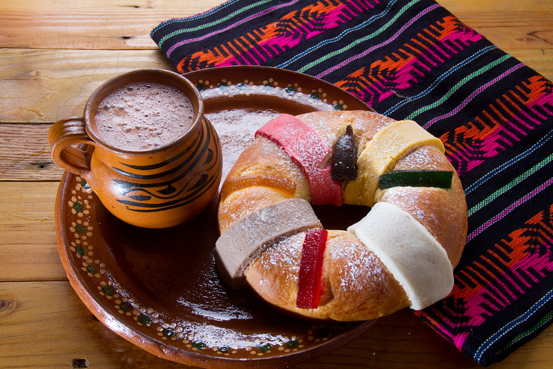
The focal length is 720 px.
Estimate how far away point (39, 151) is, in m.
0.626
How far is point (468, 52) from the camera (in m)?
0.698
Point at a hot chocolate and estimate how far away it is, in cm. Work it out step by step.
Location: (144, 116)
Edges: (96, 123), (192, 108)
Apparent span = sqrt((192 - 96)**2 + (123 - 108)**2) = 97 px
Physical span ~ 6.7 cm
Distance = focal length * physical span / apparent span = 720 * 6.7 / 97 = 49.7 cm
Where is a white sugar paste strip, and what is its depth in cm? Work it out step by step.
Location: (407, 253)
Edges: (369, 211), (444, 296)
Apparent span = sqrt((444 - 369)**2 + (296 - 211)**2) = 113 px
Physical span ~ 7.8 cm
Distance = focal length * physical span / apparent span = 720 * 7.8 / 113 = 49.7 cm
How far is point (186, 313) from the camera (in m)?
0.522
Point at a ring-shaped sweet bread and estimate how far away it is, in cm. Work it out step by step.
Location: (358, 252)
Edges: (218, 208), (466, 230)
Apparent span = sqrt((466 - 218)**2 + (230 - 208)**2) = 249 px
Physical span ~ 17.7 cm
Distance = focal length * physical span / apparent span = 720 * 17.7 / 249 = 51.2 cm
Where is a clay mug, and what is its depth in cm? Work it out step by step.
Location: (142, 169)
Edges: (60, 120), (217, 187)
Apparent span = sqrt((217 - 60)**2 + (187 - 120)**2) = 171 px
Physical span ~ 11.9 cm
Distance = focal length * physical span / apparent span = 720 * 11.9 / 171 = 50.1 cm
